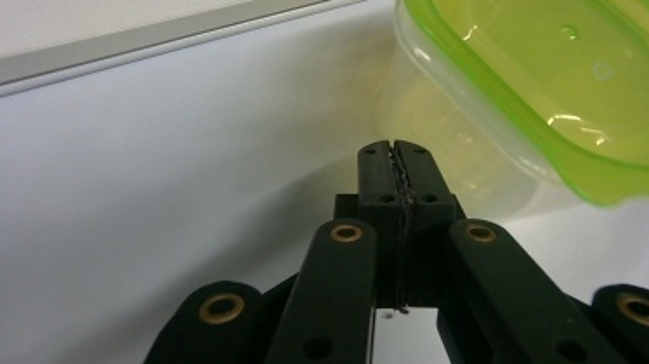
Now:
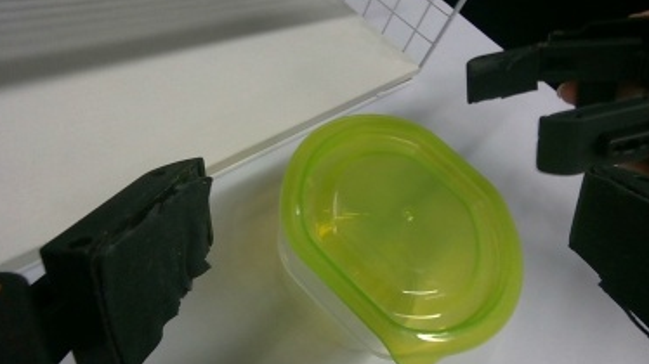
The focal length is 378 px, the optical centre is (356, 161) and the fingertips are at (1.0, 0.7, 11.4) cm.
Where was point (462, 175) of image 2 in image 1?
[641, 5]
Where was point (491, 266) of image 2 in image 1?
out of view
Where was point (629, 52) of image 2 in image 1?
out of view
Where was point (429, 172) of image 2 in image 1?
out of view
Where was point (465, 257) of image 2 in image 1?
[648, 94]
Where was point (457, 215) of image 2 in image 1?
[633, 49]
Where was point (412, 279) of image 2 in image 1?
[578, 103]
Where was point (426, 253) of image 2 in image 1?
[594, 79]
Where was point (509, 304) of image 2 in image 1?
out of view
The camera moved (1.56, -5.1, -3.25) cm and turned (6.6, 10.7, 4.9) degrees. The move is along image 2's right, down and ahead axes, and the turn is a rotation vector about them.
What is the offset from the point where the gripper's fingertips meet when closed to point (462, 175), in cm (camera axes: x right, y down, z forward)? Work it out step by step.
Match in image 1: (641, 5)
Lens distortion: small
Corrected for the turn = (641, 5) rotated by (-6.6, -10.7, -4.9) degrees = (525, 50)
Parallax in y = 50 - 175 = -125 px
Pixels from centre = 50 - 161 = -111 px
Depth = (focal length × move down - pixels from centre × move ahead) / parallax = (378 × (-5.1) - (-111) × (-3.25)) / (-125) = (-1927.8 - 360.75) / (-125) = -2288.55 / (-125) = 18.3 cm
Right of the camera = (x - centre x) × depth / focal length = (462 - 356) × 18.3 / 378 = 5.1 cm
Down from the camera = (y - centre y) × depth / focal length = (175 - 161) × 18.3 / 378 = 0.7 cm
From the fingertips = (right, down, depth) - fingertips = (5.1, 0.7, 18.3) - (1.0, 0.7, 11.4) = (4.1, 0.0, 6.9) cm
Would the fingertips close on that exact spot? no
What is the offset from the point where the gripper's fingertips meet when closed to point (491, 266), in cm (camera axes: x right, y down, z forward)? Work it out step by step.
Match in image 1: out of view, so can't triangulate
Depth by eye ≈ 15.5 cm
Right of the camera = (x - centre x) × depth / focal length = (491 - 356) × 15.5 / 378 = 5.5 cm
Down from the camera = (y - centre y) × depth / focal length = (266 - 161) × 15.5 / 378 = 4.3 cm
From the fingertips = (right, down, depth) - fingertips = (5.5, 4.3, 15.5) - (1.0, 0.7, 11.4) = (4.5, 3.6, 4.1) cm
Would the fingertips close on that exact spot? no
